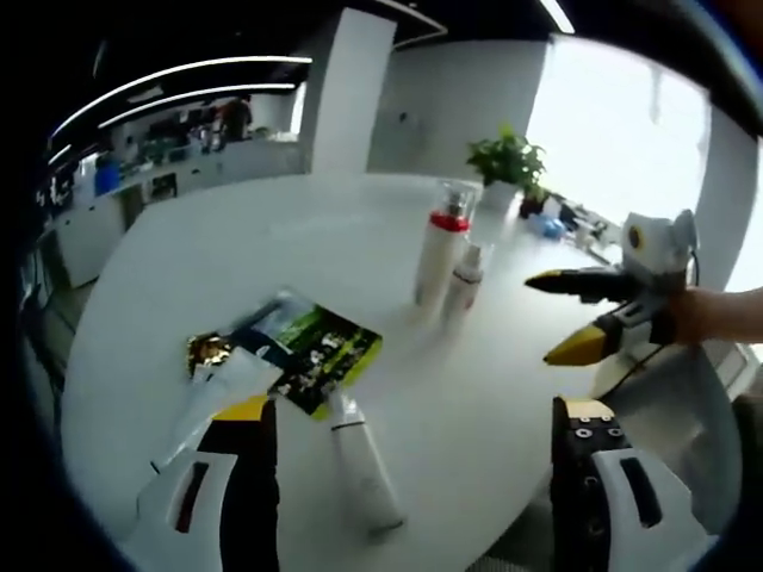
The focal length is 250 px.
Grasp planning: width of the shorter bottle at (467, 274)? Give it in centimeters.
3.0 cm

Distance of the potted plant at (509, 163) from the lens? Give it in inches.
32.8 in

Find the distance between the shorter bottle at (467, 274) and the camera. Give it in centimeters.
25.0 cm

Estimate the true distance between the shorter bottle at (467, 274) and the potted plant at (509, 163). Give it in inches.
32.8 in

